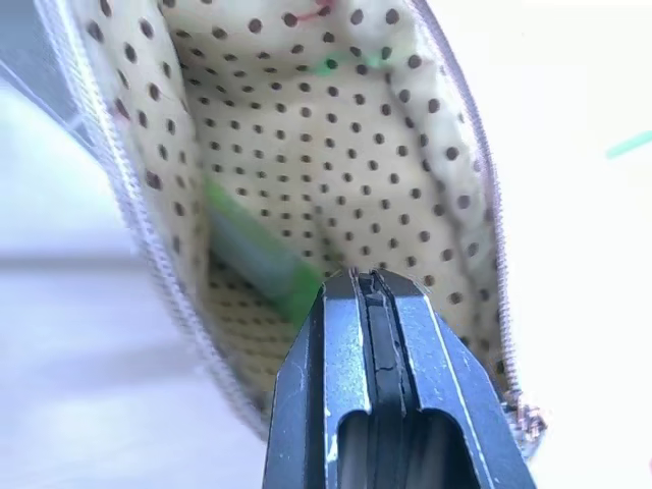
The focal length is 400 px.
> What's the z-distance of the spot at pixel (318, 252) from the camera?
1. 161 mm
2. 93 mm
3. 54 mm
1. 161 mm
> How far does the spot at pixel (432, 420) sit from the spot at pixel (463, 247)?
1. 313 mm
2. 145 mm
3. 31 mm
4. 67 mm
4. 67 mm
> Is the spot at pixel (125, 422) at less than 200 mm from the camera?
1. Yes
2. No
1. Yes
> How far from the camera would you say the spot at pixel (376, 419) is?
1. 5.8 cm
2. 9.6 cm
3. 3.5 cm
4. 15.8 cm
1. 5.8 cm
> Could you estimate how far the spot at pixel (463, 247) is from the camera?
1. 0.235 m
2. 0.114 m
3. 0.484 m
2. 0.114 m
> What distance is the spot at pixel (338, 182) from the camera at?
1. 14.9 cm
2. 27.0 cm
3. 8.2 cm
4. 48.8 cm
1. 14.9 cm
